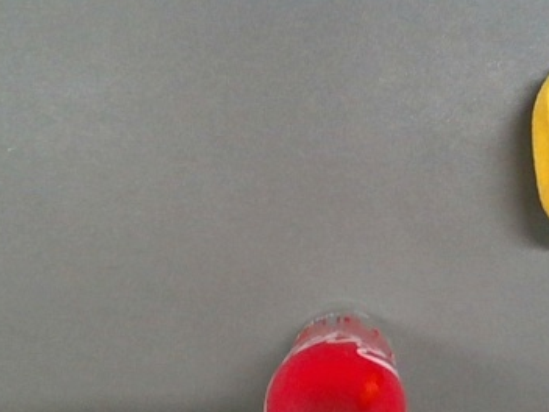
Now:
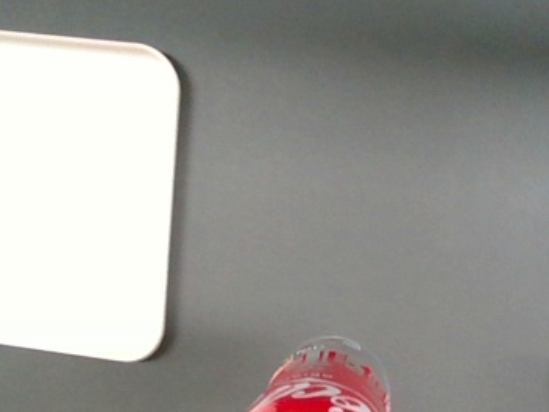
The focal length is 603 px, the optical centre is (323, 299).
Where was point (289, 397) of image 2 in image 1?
moved
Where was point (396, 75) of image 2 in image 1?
out of view
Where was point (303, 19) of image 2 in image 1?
out of view
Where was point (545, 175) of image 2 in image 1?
out of view
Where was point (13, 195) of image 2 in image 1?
out of view
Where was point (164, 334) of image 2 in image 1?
out of view
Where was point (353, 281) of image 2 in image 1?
[67, 86]
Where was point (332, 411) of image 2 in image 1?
moved
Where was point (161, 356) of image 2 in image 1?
out of view
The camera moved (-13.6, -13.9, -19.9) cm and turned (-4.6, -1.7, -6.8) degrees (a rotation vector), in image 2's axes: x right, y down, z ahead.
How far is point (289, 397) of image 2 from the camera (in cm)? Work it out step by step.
Match in image 1: it moved, so can't triangulate
Estimated depth ≈ 18.0 cm
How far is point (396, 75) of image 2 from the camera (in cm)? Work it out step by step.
Match in image 1: out of view, so can't triangulate
Estimated depth ≈ 47.9 cm
